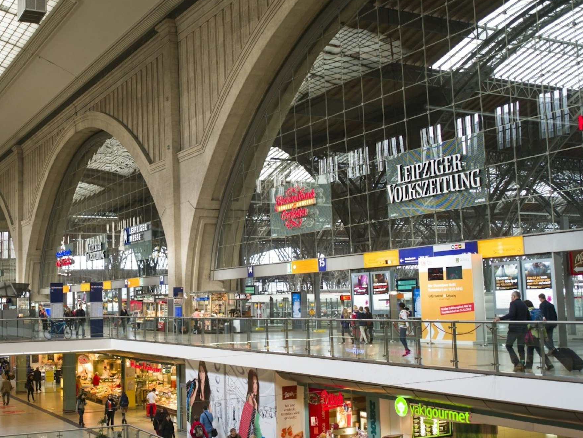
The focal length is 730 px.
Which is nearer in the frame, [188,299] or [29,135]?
[188,299]

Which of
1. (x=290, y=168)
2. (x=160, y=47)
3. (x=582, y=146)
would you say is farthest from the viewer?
(x=160, y=47)

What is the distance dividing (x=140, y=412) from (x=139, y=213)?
964 centimetres

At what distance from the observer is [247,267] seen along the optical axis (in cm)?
2683

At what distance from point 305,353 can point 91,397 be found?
18674 millimetres

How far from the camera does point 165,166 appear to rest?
29.3 metres

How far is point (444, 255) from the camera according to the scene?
19464 mm

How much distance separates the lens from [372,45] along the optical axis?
22.5 meters

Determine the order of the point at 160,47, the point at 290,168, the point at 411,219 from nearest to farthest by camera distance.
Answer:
the point at 411,219 → the point at 290,168 → the point at 160,47

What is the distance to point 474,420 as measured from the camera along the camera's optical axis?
14695 mm

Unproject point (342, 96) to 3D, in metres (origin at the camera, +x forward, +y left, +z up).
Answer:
(23.57, -1.49, 3.82)

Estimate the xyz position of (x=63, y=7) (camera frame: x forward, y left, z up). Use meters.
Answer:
(29.77, 9.55, 8.88)

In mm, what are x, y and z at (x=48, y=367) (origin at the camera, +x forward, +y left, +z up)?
(37452, 12940, -7942)

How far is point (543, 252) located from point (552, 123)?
116 inches

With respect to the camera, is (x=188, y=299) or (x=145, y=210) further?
(x=145, y=210)

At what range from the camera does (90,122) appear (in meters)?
36.2

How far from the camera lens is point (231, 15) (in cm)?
2631

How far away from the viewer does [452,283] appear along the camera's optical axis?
1573 centimetres

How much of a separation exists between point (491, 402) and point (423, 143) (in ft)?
31.3

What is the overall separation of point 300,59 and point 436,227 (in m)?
8.12

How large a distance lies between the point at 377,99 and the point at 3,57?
75.2 ft

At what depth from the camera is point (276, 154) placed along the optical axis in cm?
2603

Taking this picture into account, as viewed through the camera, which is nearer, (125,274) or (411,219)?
(411,219)
